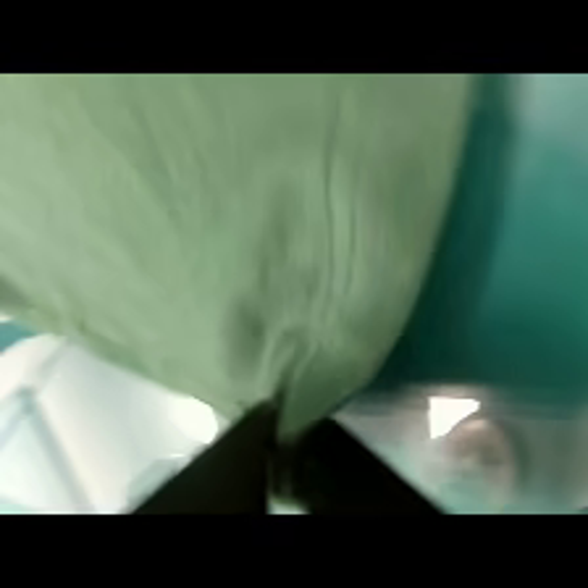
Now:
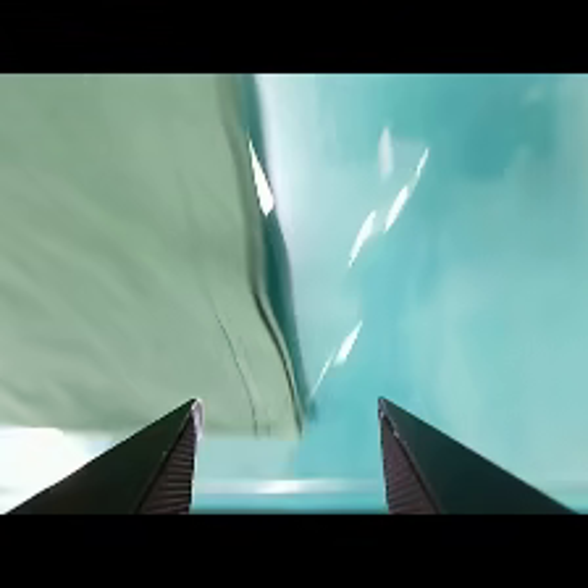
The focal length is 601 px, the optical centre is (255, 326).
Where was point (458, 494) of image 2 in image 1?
on the gripper
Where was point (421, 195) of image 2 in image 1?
out of view
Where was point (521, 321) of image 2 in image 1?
out of view
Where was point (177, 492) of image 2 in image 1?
on the gripper
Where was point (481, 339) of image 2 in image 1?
out of view
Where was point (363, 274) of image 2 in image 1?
out of view
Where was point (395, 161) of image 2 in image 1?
out of view
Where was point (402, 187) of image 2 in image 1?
out of view
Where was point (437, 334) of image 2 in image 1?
out of view
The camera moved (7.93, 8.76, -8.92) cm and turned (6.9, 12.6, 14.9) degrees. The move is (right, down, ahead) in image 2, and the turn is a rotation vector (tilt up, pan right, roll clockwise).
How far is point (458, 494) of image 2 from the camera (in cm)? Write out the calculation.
Match in image 1: it moves with the camera, so can't triangulate
Depth by eye ~ 11.8 cm
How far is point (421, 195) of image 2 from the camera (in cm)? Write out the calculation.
Match in image 1: out of view, so can't triangulate
Depth by eye ~ 22.1 cm
